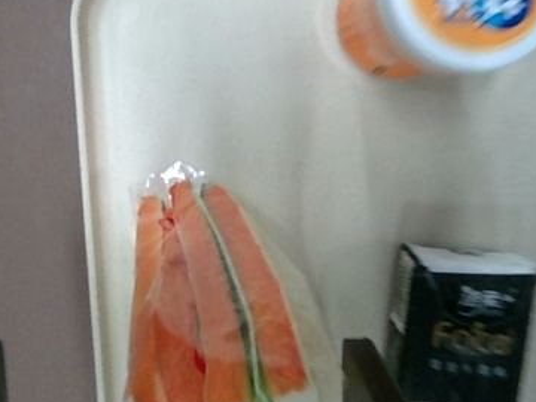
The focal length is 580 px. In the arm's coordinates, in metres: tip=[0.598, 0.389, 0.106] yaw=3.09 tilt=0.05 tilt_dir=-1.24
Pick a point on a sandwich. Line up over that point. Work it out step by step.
Sandwich: pixel (216, 349)
Where the gripper would land: (185, 312)
Gap right in the image ≈ 0.009 m
Gap up in the image ≈ -0.007 m
Image right, in the arm's axes = (cos(yaw), sin(yaw)) = (cos(3.09), sin(3.09)) = (-0.999, 0.052)
Image up, in the arm's axes = (-sin(yaw), cos(yaw)) = (-0.052, -0.999)
Move = gap right × image right + gap up × image up = 0.009 × (-0.999, 0.052) + (-0.007) × (-0.052, -0.999) = (-0.009, 0.007) m
Goal = tip + move = (0.598, 0.389) + (-0.009, 0.007) = (0.589, 0.396) m
Length of the move = √((-0.009)² + 0.007²) = 0.011 m
Lined up before the move (within 0.02 m)? 0.011 < 0.02, so yes
